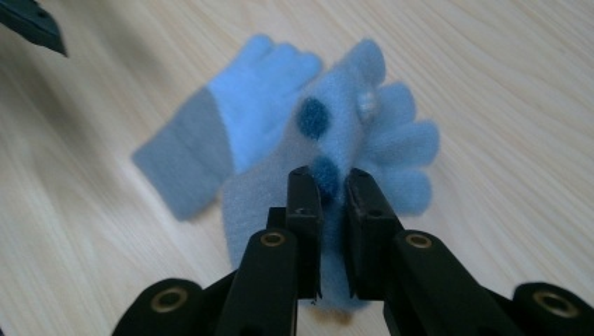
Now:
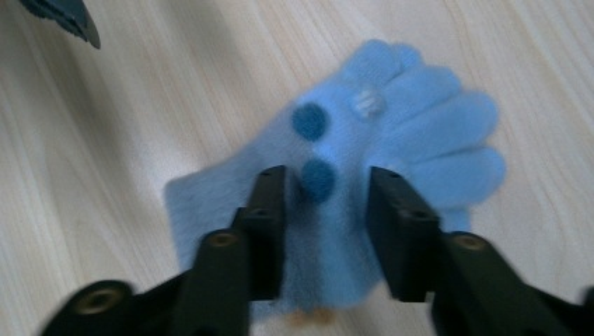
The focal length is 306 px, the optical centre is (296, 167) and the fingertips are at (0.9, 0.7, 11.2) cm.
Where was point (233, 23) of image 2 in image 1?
[151, 42]
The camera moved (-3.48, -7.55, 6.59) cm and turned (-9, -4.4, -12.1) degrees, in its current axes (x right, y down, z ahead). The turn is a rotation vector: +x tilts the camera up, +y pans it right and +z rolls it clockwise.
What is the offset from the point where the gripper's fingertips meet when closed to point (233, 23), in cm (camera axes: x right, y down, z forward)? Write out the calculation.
Same point in image 1: (151, 42)
Lens distortion: small
With the camera's turn undone = (151, 42) rotated by (9, 4.4, 12.1) degrees = (203, -41)
Disparity in y = -41 - 23 = -64 px
Pixels from centre = -41 - 167 = -208 px
Depth = (focal length * move down - pixels from centre * move ahead) / disparity = (306 * (-7.55) - (-208) * 6.59) / (-64) = (-2310.3 - (-1370.72)) / (-64) = -939.58 / (-64) = 14.7 cm
Right of the camera = (x - centre x) * depth / focal length = (233 - 296) * 14.7 / 306 = -3.0 cm
Down from the camera = (y - centre y) * depth / focal length = (23 - 167) * 14.7 / 306 = -6.9 cm
Offset = (right, down, depth) - fingertips = (-3.0, -6.9, 14.7) - (0.9, 0.7, 11.2) = (-3.9, -7.6, 3.5) cm
If I closed now, would that point be between the fingertips? no
